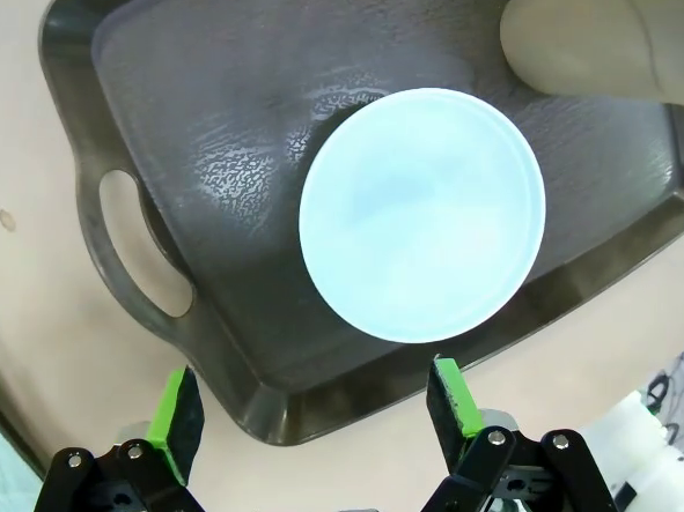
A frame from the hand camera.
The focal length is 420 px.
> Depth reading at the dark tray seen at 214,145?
204 mm
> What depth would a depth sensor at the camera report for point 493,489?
82 mm
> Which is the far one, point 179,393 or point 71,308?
Point 71,308
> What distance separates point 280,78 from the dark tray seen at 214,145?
48 mm
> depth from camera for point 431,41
203 mm
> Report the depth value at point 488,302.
192 mm
